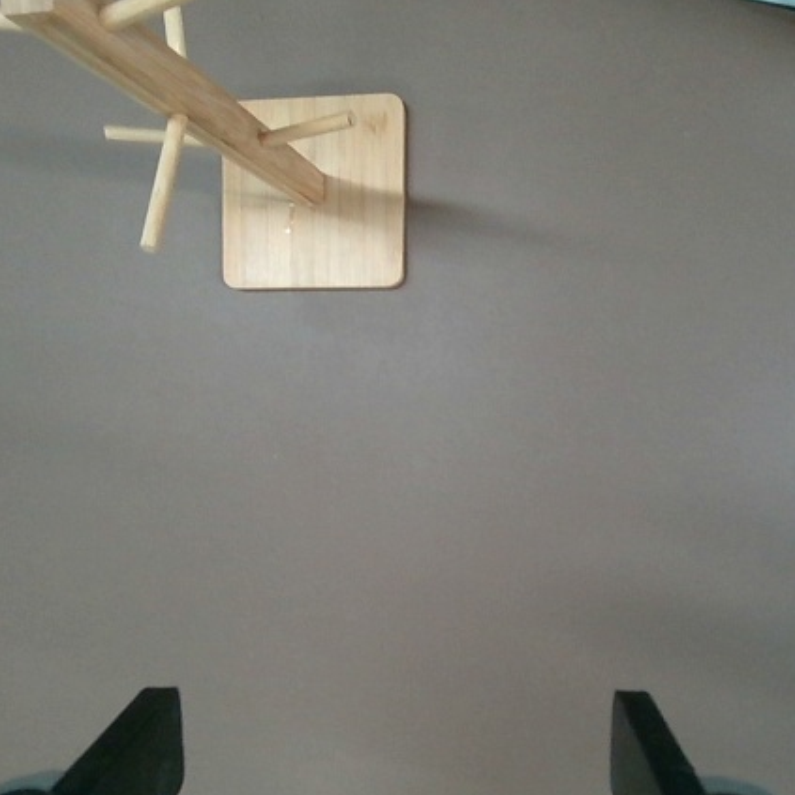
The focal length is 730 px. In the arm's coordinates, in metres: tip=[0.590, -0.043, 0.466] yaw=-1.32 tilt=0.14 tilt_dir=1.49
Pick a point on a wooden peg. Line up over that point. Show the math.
Wooden peg: pixel (333, 123)
Where the gripper would land: (502, 502)
Gap right in the picture ≈ -0.097 m
Gap up in the picture ≈ 0.267 m
Picture right, in the arm's axes = (cos(yaw), sin(yaw)) = (cos(-1.32), sin(-1.32)) = (0.248, -0.969)
Picture up, in the arm's axes = (-sin(yaw), cos(yaw)) = (0.969, 0.248)
Move = gap right · picture right + gap up · picture up = -0.097 · (0.248, -0.969) + 0.267 · (0.969, 0.248) = (0.235, 0.160) m
New position = tip + move = (0.590, -0.043) + (0.235, 0.160) = (0.825, 0.117) m
Length of the move = √(0.235² + 0.160²) = 0.284 m
Lined up to begin with (within 0.02 m)? 0.284 ≥ 0.02, so no
